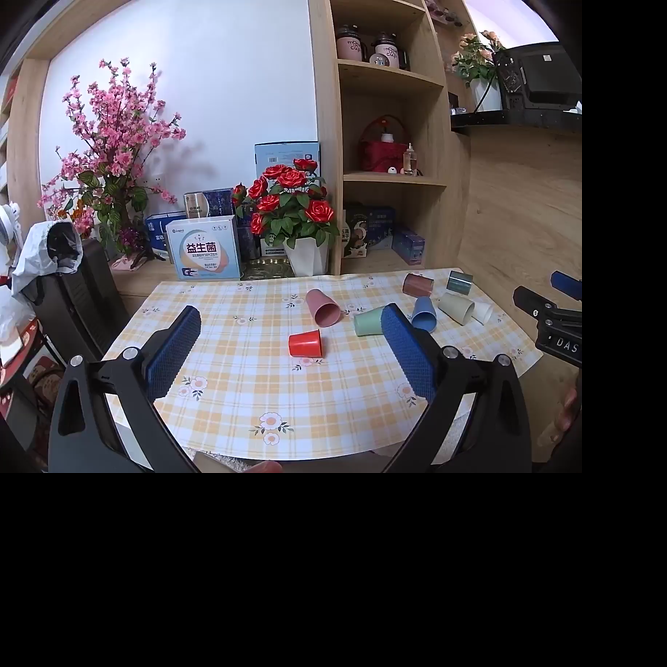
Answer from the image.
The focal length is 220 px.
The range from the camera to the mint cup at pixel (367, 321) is 478 mm.
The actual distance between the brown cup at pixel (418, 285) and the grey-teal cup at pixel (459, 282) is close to 176 mm.
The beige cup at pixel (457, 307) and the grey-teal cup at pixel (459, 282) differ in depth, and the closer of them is the beige cup.
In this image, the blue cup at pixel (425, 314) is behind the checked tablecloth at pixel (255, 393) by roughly 130 mm.
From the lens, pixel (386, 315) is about 105 mm away.
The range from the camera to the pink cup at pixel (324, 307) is 575 mm.
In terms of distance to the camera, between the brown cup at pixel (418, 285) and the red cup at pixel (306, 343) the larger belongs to the brown cup.
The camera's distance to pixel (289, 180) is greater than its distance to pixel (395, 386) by 235 mm.
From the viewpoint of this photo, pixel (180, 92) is 821 mm away.
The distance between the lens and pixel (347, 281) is 723 mm.
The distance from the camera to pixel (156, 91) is 803 mm.
